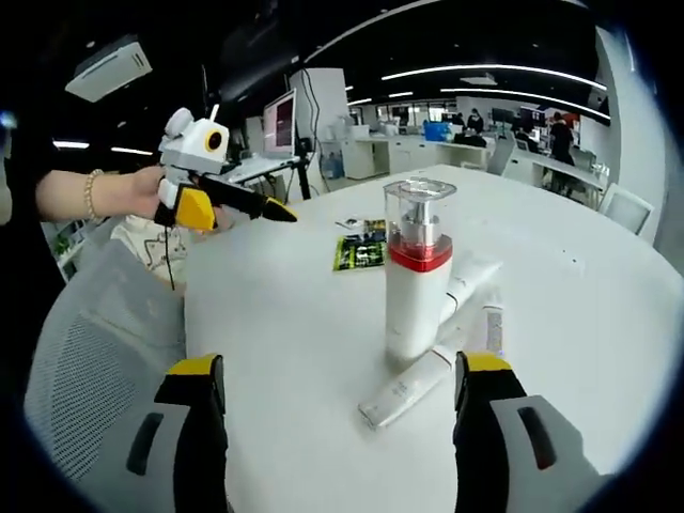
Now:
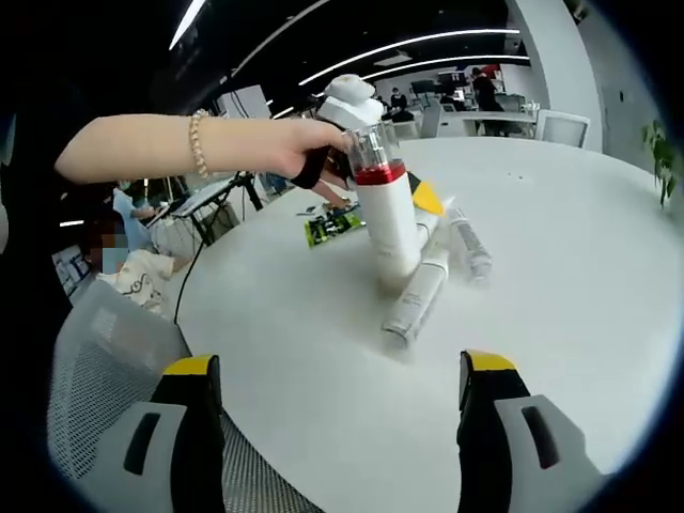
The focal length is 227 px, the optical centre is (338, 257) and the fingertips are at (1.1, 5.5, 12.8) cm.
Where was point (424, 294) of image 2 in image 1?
[414, 389]
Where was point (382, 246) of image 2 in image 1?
[395, 325]
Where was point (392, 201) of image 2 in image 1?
[420, 291]
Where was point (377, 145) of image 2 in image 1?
[427, 219]
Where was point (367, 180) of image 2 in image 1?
[401, 258]
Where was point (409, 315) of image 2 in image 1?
[389, 407]
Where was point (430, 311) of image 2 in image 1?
[414, 408]
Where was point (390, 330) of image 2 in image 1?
[364, 414]
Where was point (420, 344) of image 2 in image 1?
[390, 433]
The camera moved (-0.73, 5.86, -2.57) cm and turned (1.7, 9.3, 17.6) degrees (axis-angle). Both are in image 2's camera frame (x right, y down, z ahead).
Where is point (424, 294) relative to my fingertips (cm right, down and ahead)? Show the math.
In image 1: (414, 389)
Lens distortion: too large to triangulate
Estimated depth ≈ 18.5 cm
Right of the camera ≈ 7.5 cm
Down from the camera ≈ 3.2 cm
From the fingertips = (right, down, depth) - fingertips = (7.5, 3.2, 18.5) - (1.1, 5.5, 12.8) = (6.4, -2.3, 5.7) cm
Between the fingers? no
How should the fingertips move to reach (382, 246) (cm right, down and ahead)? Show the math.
In image 1: (395, 325)
Lens distortion: small
With the camera's turn undone = (395, 325) rotated by (-1.7, -9.3, -17.6) degrees = (376, 315)
Parallax in y = 315 - 246 = 69 px
Pixels from centre = 315 - 257 = 58 px
Depth = (focal length * move down - pixels from centre * move ahead) / parallax = (227 * 5.86 - 58 * (-2.57)) / 69 = (1330.22 - (-149.06)) / 69 = 1479.28 / 69 = 21.4 cm
Right of the camera = (x - centre x) * depth / focal length = (382 - 338) * 21.4 / 227 = 4.1 cm
Down from the camera = (y - centre y) * depth / focal length = (246 - 257) * 21.4 / 227 = -1.0 cm
From the fingertips = (right, down, depth) - fingertips = (4.1, -1.0, 21.4) - (1.1, 5.5, 12.8) = (3.0, -6.5, 8.6) cm
Between the fingers? no
